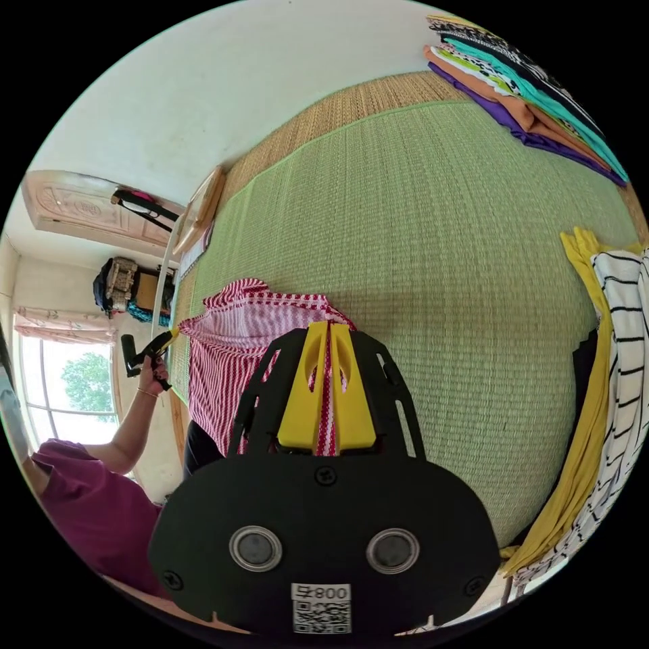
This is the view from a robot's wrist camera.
1. Which lies at a shorter distance from the camera: pixel column 322, row 292 or pixel column 488, row 332?
The closer one is pixel column 488, row 332.
2. Camera-to-pixel column 477, row 454 range? Round it.
I'd say 14 centimetres.
3. Compute the depth of pixel column 445, row 330 in camera coordinates. Round it.
Roughly 18 centimetres from the viewpoint.
4. Next, the distance between pixel column 445, row 330 and pixel column 270, row 273. Round it.
Somewhere around 32 centimetres.
